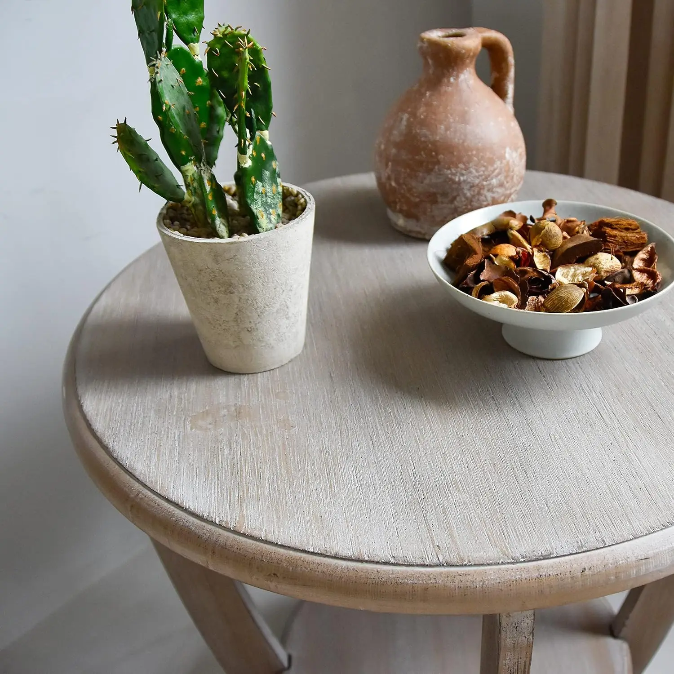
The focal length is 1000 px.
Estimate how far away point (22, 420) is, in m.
1.196
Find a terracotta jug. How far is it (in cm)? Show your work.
Position in the image: (451, 133)
Endpoints: (419, 237), (484, 28)
Size in the image = sqrt((484 - 419)**2 + (237 - 28)**2) = 219 px
Real size ~ 20.9 cm
Distance from the camera = focal length * real size / size in the image = 1000 * 20.9 / 219 = 95.4 cm
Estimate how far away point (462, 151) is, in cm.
93.8
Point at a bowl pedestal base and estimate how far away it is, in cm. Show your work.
Position in the image: (551, 342)
Endpoints: (503, 338), (598, 343)
Size in the image = sqrt((598 - 503)**2 + (343 - 338)**2) = 95 px
Real size ~ 7.6 cm
Distance from the camera = focal length * real size / size in the image = 1000 * 7.6 / 95 = 80.0 cm
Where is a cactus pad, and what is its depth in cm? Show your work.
Position in the image: (175, 113)
Endpoints: (158, 58), (188, 160)
Size in the image = sqrt((188 - 158)**2 + (160 - 58)**2) = 106 px
Real size ~ 7.8 cm
Distance from the camera = focal length * real size / size in the image = 1000 * 7.8 / 106 = 73.6 cm
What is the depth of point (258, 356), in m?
0.809
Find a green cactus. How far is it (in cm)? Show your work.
Position in the image: (205, 117)
Endpoints: (170, 0), (237, 232)
Size in the image = sqrt((237 - 170)**2 + (232 - 0)**2) = 241 px
Real size ~ 18.1 cm
Distance from the camera = focal length * real size / size in the image = 1000 * 18.1 / 241 = 75.1 cm
